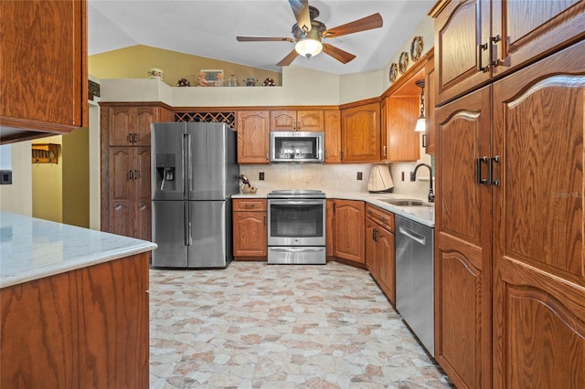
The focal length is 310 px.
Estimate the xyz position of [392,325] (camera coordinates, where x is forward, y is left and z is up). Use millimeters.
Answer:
(2324, -740, -969)

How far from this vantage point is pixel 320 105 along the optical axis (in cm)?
428

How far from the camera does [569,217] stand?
891 millimetres

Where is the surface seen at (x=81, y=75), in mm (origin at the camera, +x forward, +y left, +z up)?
(932, 624, 353)

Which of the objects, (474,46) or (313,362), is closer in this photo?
(474,46)

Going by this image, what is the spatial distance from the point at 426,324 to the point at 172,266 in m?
2.94

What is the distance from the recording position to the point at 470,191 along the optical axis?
54.3 inches

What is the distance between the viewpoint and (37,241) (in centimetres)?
119

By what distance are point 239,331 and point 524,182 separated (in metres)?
1.94

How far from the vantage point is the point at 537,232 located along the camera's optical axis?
3.32ft

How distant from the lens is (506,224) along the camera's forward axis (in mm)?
1155

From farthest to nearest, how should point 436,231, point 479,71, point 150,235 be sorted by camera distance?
1. point 150,235
2. point 436,231
3. point 479,71

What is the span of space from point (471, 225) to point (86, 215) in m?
5.49

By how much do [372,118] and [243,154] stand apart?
1.76m

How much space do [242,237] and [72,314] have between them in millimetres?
3087

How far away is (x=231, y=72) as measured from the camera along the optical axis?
474cm

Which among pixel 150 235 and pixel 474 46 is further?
pixel 150 235

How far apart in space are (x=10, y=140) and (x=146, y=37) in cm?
385

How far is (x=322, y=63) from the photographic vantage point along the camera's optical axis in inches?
158

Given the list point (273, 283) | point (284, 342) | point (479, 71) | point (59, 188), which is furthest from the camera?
point (59, 188)

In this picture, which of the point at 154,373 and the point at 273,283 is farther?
the point at 273,283

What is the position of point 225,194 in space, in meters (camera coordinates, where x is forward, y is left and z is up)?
(3.80, 0.81, 0.01)

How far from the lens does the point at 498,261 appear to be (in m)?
1.20
